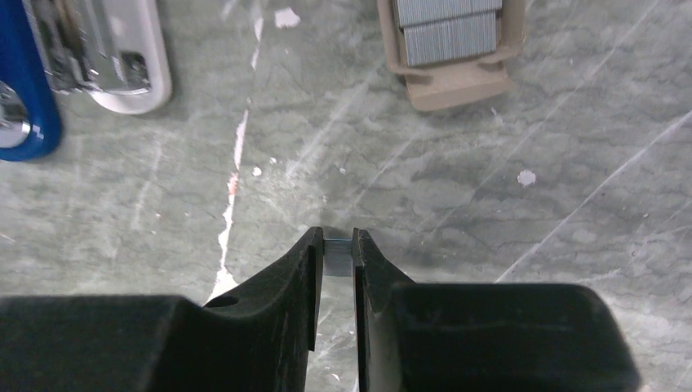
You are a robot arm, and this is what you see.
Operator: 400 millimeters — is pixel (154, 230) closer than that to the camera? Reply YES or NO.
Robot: YES
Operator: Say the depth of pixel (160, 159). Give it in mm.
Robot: ~149 millimeters
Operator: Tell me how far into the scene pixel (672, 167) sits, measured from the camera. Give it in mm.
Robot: ~141 millimeters
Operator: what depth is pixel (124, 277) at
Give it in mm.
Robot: ~173 millimeters
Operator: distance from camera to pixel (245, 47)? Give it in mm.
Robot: ~131 millimeters
